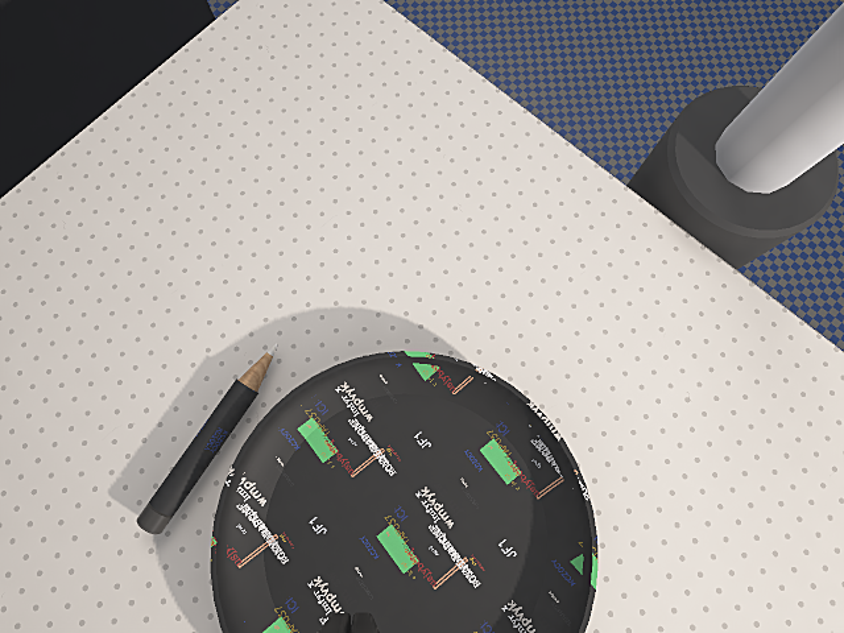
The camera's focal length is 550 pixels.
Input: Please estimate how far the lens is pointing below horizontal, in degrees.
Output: About 76 degrees.
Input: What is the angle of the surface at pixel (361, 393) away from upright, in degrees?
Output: About 64 degrees.
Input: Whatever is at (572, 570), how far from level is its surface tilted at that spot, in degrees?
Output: About 40 degrees.
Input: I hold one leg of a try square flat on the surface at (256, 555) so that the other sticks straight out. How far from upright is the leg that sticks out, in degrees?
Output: About 25 degrees.
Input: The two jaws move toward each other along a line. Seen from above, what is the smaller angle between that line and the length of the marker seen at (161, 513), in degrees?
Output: About 56 degrees.
